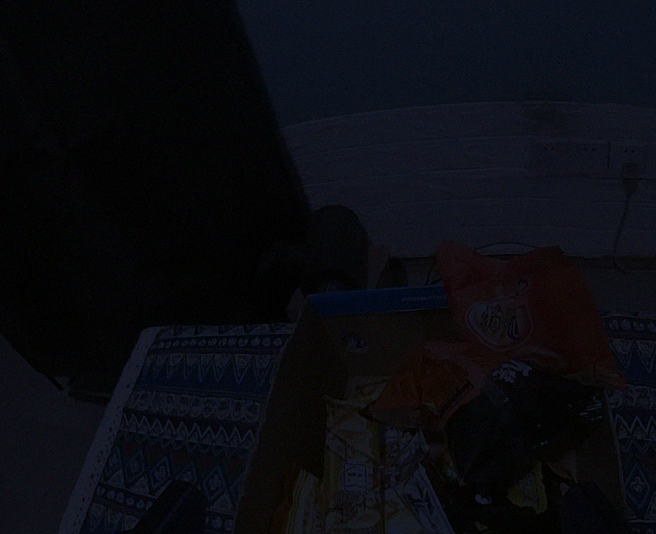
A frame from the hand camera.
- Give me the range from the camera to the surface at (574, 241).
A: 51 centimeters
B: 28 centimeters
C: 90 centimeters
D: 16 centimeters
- C
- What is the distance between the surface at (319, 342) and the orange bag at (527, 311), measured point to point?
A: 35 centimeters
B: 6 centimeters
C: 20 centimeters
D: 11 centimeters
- C
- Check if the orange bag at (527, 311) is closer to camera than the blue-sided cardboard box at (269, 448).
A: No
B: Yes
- B
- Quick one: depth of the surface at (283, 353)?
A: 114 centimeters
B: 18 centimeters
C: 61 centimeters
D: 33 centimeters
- D
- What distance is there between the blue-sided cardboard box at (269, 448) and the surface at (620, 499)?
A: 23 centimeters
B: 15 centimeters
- A
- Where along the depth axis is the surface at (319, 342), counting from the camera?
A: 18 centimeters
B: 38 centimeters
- B
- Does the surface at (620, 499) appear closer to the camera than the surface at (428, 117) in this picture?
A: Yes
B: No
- A
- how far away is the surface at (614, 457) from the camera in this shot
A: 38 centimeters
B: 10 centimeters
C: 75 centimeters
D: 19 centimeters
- D
